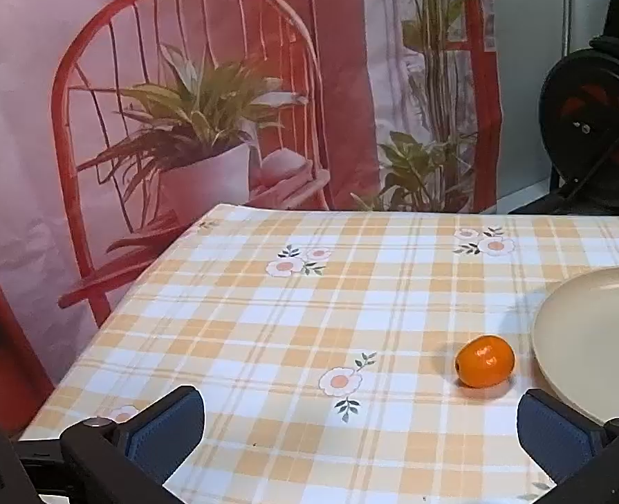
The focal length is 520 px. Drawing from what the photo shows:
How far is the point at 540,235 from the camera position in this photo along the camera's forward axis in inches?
19.71

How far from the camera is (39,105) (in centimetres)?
51.9

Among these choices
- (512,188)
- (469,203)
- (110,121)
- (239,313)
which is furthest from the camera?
(512,188)

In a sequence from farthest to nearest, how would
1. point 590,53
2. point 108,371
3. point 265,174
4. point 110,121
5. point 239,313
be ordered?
point 590,53 → point 265,174 → point 110,121 → point 239,313 → point 108,371

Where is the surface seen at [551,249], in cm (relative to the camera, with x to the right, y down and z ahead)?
(23.8, -0.4, 47.3)

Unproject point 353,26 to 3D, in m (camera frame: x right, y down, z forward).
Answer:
(0.065, -0.360, 0.773)

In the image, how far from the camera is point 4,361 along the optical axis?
0.563 meters

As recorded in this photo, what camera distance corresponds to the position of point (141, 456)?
10.8 centimetres

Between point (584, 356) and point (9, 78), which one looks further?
point (9, 78)

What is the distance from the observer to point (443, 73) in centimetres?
93.2

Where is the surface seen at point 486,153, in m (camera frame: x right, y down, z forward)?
(0.391, -0.223, 1.094)

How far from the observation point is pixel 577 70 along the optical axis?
1275 mm

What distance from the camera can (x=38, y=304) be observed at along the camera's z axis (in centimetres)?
58.5

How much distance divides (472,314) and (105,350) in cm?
32.1

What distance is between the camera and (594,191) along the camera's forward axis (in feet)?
4.531

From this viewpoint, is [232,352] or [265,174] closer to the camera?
[232,352]

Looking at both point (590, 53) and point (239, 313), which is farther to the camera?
point (590, 53)

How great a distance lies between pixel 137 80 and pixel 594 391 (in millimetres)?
580

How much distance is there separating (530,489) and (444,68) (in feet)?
2.773

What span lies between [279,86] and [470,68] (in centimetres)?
46.6

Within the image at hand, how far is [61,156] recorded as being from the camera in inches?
21.89

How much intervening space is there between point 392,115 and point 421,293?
52.9cm

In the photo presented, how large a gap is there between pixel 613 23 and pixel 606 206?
1.860ft
